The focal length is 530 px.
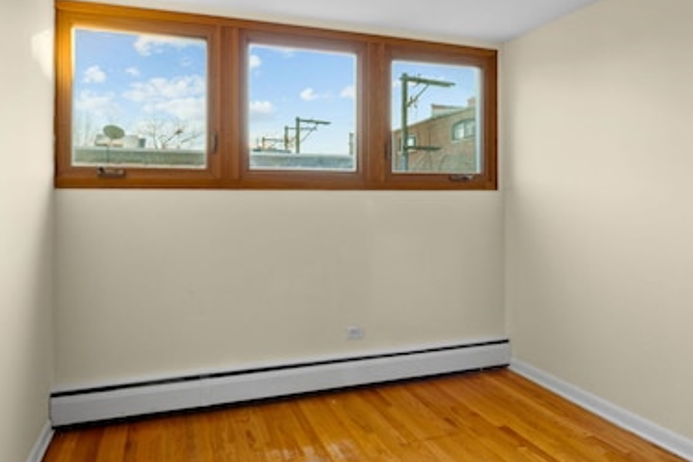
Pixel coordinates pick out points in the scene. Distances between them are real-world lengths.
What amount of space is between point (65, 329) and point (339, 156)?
210cm

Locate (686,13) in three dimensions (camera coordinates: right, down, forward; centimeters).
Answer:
(178, -113, 278)

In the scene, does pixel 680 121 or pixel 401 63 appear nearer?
pixel 680 121

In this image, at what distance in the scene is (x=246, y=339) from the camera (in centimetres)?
356

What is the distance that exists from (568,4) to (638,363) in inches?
89.8

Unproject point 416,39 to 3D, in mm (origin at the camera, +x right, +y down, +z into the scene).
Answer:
(524, -1400, 3984)

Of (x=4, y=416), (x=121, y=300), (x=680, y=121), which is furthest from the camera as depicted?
(x=121, y=300)

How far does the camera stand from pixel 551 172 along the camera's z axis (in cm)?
378

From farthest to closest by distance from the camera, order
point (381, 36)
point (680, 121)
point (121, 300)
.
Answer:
point (381, 36) > point (121, 300) > point (680, 121)

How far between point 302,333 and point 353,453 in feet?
3.50

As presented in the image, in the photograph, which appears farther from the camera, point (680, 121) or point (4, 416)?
point (680, 121)

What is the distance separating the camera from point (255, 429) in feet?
10.3

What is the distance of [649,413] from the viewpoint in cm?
294

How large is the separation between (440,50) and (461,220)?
1.30 metres

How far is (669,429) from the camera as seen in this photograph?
2817 millimetres

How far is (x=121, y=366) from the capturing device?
3.30 m

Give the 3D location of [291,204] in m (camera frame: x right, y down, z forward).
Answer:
(-0.37, -0.18, 3.67)

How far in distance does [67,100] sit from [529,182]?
10.4 ft

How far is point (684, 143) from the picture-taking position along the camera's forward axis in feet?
9.14

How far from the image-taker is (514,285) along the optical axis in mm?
4153

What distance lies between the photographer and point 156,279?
3.38m

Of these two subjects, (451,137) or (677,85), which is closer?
(677,85)

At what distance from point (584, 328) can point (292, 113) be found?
2.45 meters
